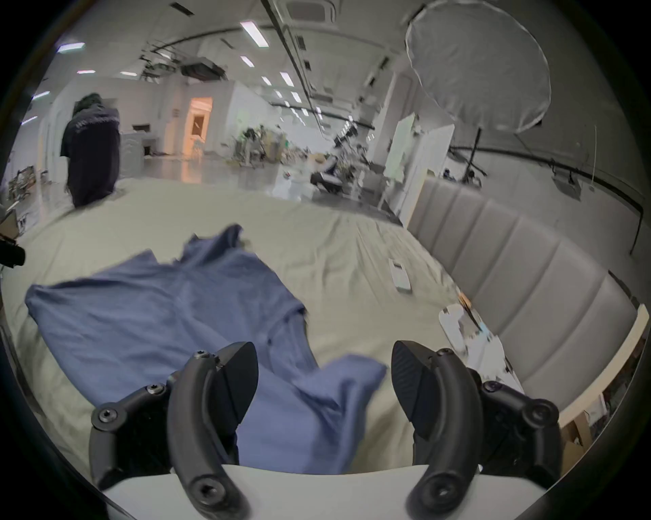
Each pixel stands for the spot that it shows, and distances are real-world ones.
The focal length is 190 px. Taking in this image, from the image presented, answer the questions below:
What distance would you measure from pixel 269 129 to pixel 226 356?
7295mm

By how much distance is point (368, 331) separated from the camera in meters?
0.345

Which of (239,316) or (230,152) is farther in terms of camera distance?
(230,152)

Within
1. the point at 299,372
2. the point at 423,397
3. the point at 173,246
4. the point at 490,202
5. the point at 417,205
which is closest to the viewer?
the point at 423,397

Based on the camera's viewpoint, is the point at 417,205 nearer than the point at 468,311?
No

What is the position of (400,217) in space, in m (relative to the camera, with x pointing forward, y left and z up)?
(3.053, -1.274, 0.720)

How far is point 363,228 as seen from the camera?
2.776ft

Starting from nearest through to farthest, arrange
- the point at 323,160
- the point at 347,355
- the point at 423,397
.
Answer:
1. the point at 423,397
2. the point at 347,355
3. the point at 323,160

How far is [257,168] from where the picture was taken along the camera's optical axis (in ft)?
15.438

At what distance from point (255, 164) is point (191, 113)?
345.1cm

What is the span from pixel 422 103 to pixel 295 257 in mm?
6895

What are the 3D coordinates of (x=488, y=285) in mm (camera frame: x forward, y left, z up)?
(441, -488, -75)

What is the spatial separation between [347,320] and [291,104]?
757.7 cm

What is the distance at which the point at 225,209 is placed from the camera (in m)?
0.660

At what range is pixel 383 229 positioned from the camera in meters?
0.922

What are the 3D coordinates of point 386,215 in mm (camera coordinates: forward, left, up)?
(3625, -1200, 881)

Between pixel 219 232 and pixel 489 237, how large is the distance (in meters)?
0.825

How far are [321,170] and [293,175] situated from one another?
43.37 inches

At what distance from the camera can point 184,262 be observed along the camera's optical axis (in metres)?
0.353

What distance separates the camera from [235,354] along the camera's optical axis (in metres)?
0.085

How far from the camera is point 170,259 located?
0.343 m

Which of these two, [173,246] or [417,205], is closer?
[173,246]

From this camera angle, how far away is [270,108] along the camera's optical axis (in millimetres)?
5161
